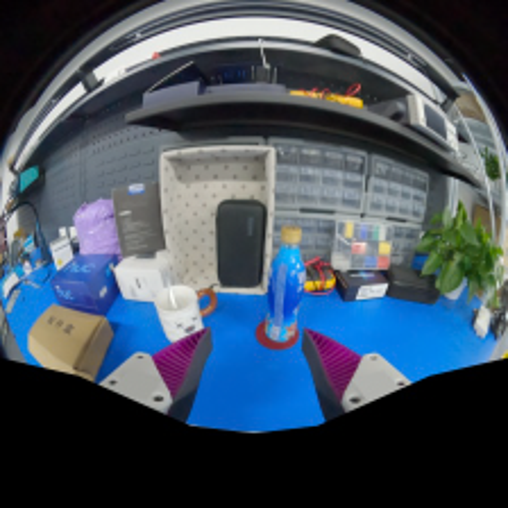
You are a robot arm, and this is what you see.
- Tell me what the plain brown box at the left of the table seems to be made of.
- Brown cardboard
- Okay, the blue table near [255, 386] versus the round red coaster near [275, 345]: which one's closer to the camera?
- the blue table
- Which of these two is further from the camera: the dark rectangle near [241, 241], the white cup near [180, 314]?
- the dark rectangle
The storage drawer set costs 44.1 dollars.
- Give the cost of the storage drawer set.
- The storage drawer set costs 44.1 dollars.
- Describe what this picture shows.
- A gripper reaches over a blue work surface holding a bottle, a mug, several boxes and a leafy plant, with storage drawers and a shelf behind them.
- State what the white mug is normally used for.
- It is normally used for holding drinks such as coffee or tea.
- How much distance separates the camera from the black box near [411, 282]?
- 54 cm
